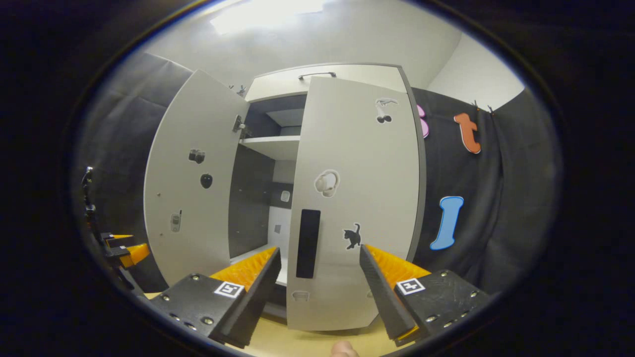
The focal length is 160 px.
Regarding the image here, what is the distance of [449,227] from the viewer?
53.5 centimetres

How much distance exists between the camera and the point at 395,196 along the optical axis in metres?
0.27

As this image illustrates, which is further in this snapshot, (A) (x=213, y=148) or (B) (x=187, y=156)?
(A) (x=213, y=148)

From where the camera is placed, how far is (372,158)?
268 millimetres

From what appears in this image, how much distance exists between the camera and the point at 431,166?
22.50 inches

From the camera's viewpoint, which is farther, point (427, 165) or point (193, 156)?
point (427, 165)

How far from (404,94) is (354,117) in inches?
6.60

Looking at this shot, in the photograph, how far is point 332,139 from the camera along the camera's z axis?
26.9 cm

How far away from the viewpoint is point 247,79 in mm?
809

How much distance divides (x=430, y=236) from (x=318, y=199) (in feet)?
2.18

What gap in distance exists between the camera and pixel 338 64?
36.4 centimetres

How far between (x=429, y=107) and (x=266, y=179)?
87.9cm

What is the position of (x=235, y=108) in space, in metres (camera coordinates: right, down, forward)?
(-0.234, -0.237, 0.361)

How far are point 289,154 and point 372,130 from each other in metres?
0.34

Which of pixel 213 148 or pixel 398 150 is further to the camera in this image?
pixel 213 148

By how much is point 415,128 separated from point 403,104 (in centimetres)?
7.0

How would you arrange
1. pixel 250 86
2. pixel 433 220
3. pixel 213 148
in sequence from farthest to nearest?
pixel 433 220 → pixel 250 86 → pixel 213 148

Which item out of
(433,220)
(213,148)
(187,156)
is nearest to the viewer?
(187,156)

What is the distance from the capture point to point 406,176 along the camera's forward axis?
26.7cm

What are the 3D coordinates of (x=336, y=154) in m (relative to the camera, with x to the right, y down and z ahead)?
(0.031, -0.054, 0.267)

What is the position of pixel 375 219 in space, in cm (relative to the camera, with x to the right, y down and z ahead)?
(10.2, 7.6, 26.2)

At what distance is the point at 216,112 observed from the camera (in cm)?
29.8

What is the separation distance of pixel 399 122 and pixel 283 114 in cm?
40.7
